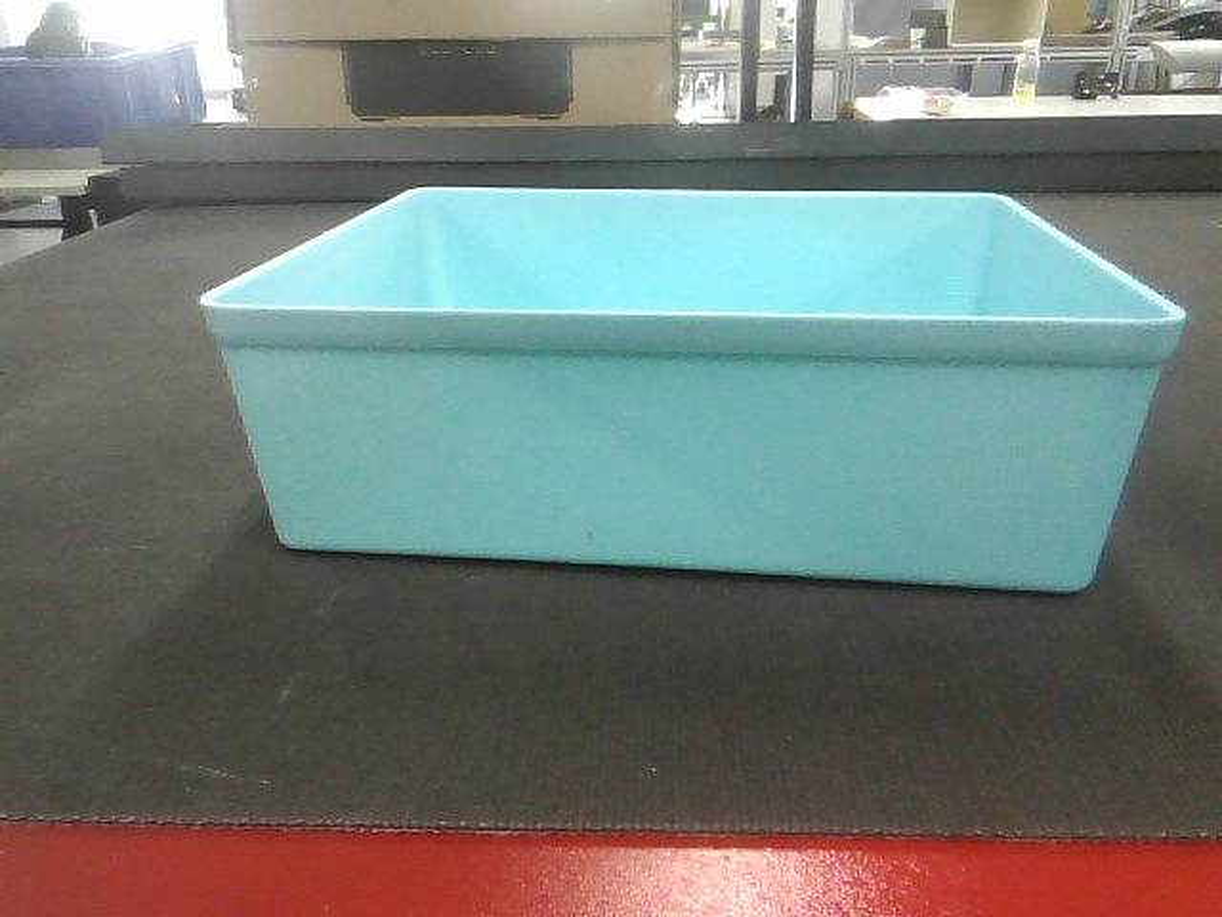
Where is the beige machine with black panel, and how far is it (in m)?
(302, 62), 1.048 m
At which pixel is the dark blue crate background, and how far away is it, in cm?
(44, 100), 169.5 cm
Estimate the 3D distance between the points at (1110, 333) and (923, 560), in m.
0.095
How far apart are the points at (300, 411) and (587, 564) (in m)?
0.116
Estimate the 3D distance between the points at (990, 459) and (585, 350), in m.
0.137
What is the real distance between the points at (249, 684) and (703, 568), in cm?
15.6
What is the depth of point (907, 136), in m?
1.014
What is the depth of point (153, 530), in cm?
38.5
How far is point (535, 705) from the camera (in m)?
0.281
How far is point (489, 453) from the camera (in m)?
0.333
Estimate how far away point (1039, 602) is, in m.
0.323
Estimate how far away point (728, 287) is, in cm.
52.3
